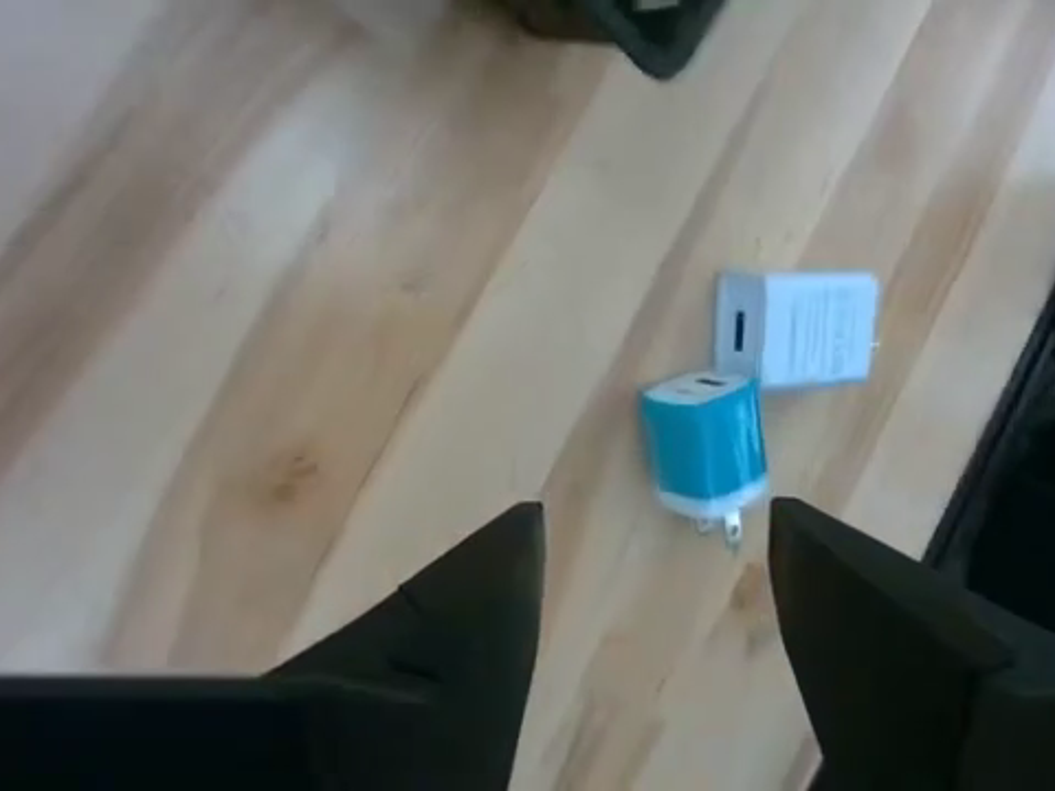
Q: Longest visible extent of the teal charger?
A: 1.8 inches
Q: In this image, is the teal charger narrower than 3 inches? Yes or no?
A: Yes
